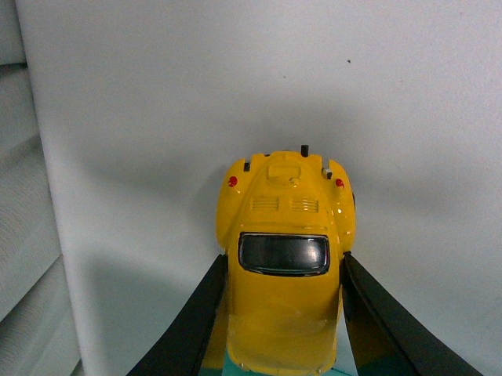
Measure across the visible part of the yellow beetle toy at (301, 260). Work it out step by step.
Actual size: about 3.2 cm
Edge pixels: (228, 260), (341, 260)
Size in pixels = 341 - 228 = 113 px
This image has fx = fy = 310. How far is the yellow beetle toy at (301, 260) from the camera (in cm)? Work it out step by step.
Depth = focal length * actual size / size in pixels = 310 * 3.2 / 113 = 8.8 cm
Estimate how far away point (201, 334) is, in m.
0.07
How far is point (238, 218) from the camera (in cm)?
9.2
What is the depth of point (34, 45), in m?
0.12
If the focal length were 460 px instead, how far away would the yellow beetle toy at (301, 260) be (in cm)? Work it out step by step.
Depth = focal length * actual size / size in pixels = 460 * 3.2 / 113 = 13.0 cm
